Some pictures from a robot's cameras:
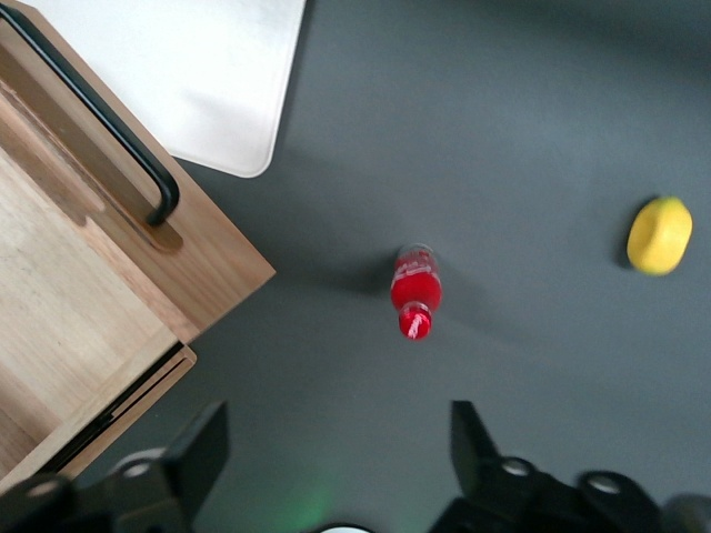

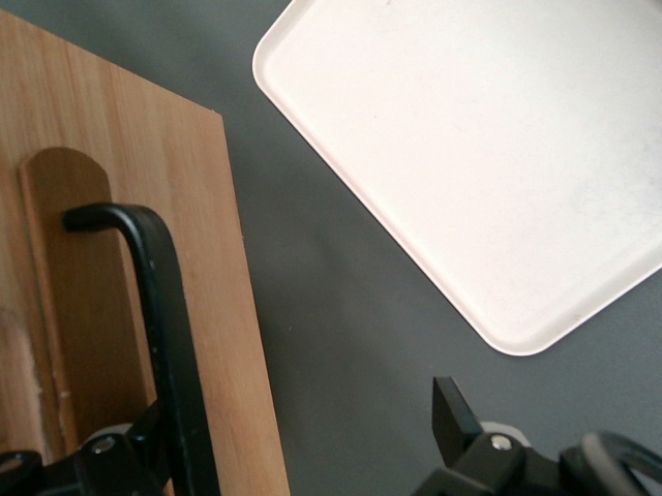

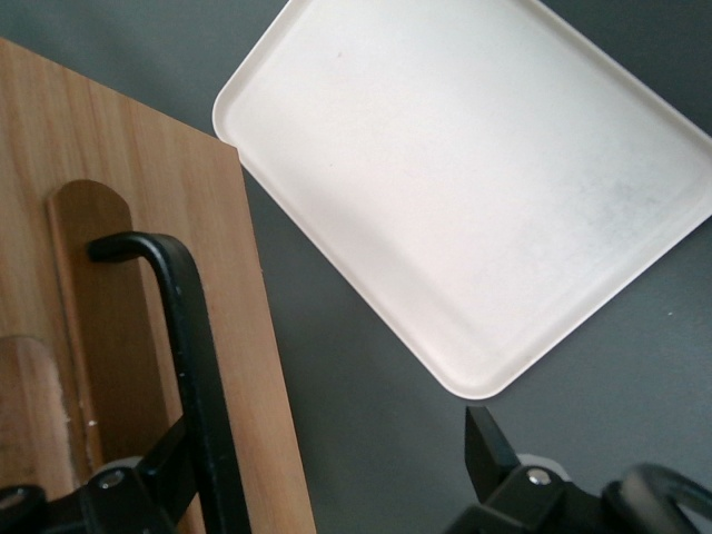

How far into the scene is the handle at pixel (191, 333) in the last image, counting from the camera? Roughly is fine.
0.12 m
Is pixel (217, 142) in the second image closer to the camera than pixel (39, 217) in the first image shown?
yes
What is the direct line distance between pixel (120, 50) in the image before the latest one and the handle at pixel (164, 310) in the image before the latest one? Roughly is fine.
0.46 m
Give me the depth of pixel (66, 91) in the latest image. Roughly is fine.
0.15 m
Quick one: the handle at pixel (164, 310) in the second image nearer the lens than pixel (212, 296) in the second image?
yes
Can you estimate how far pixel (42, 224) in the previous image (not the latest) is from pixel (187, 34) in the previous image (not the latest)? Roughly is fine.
0.38 m
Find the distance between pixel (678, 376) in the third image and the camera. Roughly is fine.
0.32 m
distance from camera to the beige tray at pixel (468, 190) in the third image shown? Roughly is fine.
0.36 m
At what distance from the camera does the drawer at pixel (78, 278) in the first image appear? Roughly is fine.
0.37 m
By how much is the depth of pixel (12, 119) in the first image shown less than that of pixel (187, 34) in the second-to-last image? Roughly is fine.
0.17 m
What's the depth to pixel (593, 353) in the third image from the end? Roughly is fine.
0.55 m
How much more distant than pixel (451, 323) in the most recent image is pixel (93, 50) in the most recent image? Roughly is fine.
0.11 m
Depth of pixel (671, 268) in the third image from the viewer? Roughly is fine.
0.32 m
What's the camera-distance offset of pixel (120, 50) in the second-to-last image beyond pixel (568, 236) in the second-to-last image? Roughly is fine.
0.13 m
